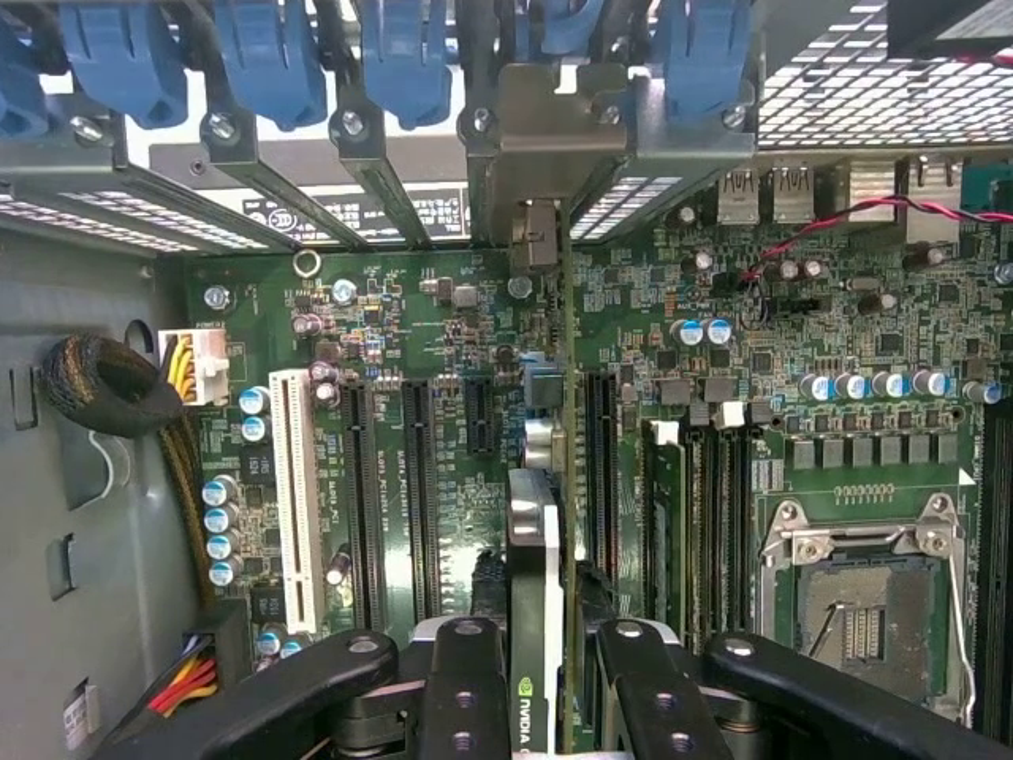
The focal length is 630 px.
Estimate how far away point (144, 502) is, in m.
0.188
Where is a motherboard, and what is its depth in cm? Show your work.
Location: (779, 431)
Edge pixels: (203, 453), (981, 472)
Apparent size = √((981 - 203)² + (472 - 453)²) = 778 px
Physical size ≈ 27.2 cm
Depth = focal length · physical size / apparent size = 630 · 27.2 / 778 = 22.0 cm
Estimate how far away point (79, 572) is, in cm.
15.7
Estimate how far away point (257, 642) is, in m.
0.209
